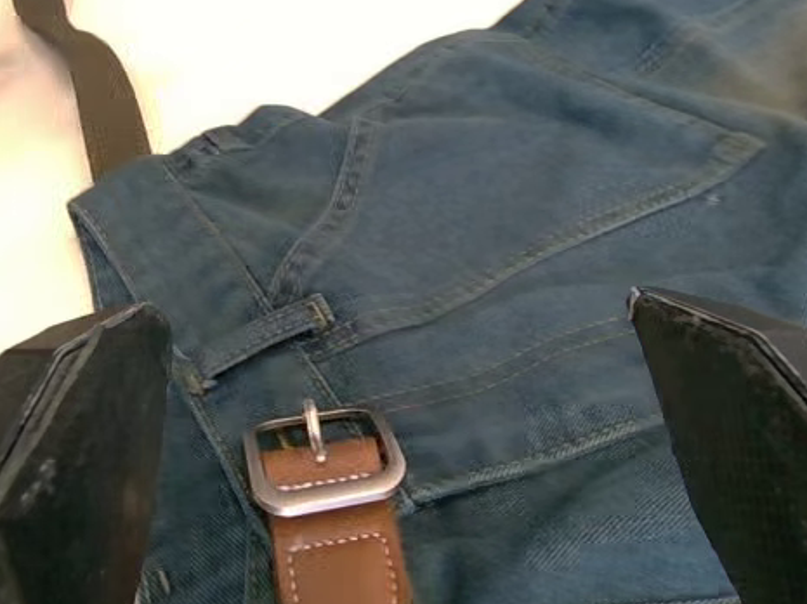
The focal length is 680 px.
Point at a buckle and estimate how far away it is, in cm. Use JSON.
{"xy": [354, 492], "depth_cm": 16.3}
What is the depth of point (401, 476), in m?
0.167
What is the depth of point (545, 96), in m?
0.310
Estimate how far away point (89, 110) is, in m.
0.324
